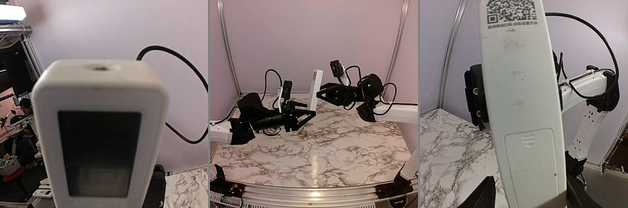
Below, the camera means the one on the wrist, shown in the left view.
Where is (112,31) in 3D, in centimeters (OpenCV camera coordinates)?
(3.0, -25.2, 66.6)

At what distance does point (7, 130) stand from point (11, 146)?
19.55 inches

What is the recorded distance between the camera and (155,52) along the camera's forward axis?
64.2 cm

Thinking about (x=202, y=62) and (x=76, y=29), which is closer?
(x=202, y=62)

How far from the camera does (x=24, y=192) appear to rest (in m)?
2.171

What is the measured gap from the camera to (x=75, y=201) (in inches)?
2.73

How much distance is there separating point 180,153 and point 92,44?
52.7 cm

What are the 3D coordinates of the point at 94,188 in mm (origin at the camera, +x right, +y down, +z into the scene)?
(-3, 29, 65)

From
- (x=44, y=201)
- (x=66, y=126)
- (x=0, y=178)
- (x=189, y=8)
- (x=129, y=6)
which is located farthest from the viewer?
(x=0, y=178)

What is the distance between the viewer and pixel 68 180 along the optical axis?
63 millimetres

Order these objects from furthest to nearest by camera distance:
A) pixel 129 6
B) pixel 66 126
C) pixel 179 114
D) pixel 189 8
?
pixel 179 114 > pixel 129 6 > pixel 189 8 > pixel 66 126

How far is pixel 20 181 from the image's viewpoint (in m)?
2.227

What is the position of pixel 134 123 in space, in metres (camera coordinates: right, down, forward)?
(0.008, 0.005, 0.052)

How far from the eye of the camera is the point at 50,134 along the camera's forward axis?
54 millimetres

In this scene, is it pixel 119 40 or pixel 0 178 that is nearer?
pixel 119 40

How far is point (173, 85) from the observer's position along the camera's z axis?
654mm

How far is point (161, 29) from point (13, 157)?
233.3 cm

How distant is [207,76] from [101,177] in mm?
660

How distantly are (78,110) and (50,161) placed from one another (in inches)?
0.86

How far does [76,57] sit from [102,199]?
27.93 inches

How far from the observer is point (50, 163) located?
60 millimetres

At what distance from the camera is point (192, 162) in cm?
70.6
